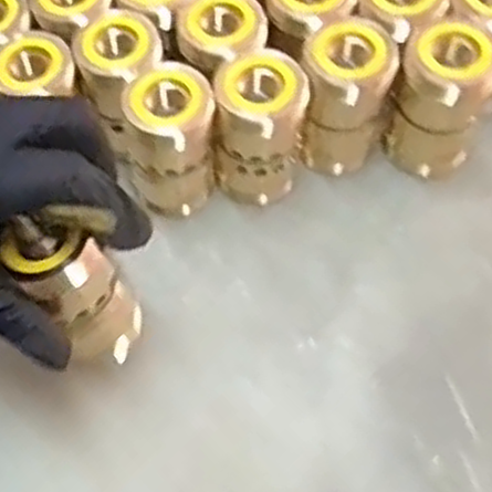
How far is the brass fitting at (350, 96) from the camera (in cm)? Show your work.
Edges: (362, 17), (320, 173)
Physical span ≈ 7.8 cm
Apparent span = √((362 − 320)² + (173 − 17)²) = 162 px
Focal length ≈ 840 px
Depth = focal length × physical span / apparent span = 840 × 7.8 / 162 = 40.4 cm
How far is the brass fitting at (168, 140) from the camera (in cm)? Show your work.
Edges: (163, 62), (180, 217)
Physical span ≈ 7.5 cm
Apparent span = √((180 − 163)² + (217 − 62)²) = 156 px
Depth = focal length × physical span / apparent span = 840 × 7.5 / 156 = 40.4 cm
